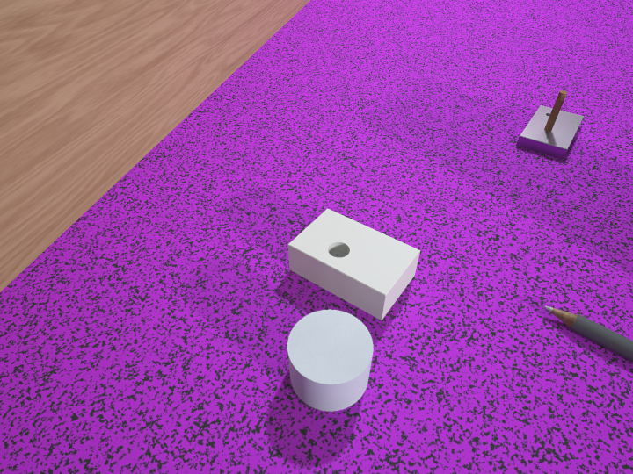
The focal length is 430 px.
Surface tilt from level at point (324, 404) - 90°
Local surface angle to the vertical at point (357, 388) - 0°
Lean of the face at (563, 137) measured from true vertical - 90°
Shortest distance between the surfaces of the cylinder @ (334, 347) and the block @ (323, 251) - 2.7 centimetres
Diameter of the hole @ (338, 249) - 1.5 centimetres
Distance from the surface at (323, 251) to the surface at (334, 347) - 7.6 centimetres
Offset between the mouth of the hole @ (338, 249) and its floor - 0.9 centimetres
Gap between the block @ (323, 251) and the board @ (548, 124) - 21.4 centimetres
